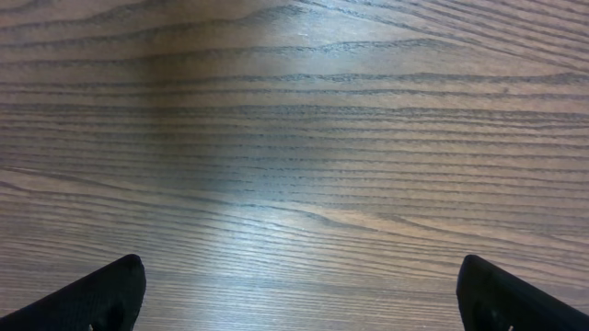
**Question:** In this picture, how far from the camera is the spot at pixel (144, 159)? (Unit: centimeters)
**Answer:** Close to 18.4 centimetres.

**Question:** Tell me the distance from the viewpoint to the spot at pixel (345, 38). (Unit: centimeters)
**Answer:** Roughly 16.4 centimetres.

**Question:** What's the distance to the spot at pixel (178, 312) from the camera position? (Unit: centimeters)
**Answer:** About 24.2 centimetres.

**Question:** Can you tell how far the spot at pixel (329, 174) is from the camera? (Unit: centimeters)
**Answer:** It's 20.0 centimetres away.

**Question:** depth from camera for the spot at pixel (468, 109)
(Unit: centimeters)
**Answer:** Depth: 18.9 centimetres.

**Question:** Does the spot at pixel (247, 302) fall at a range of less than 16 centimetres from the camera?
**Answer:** No

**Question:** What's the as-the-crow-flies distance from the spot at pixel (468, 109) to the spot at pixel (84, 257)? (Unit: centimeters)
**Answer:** It comes to 28.1 centimetres.

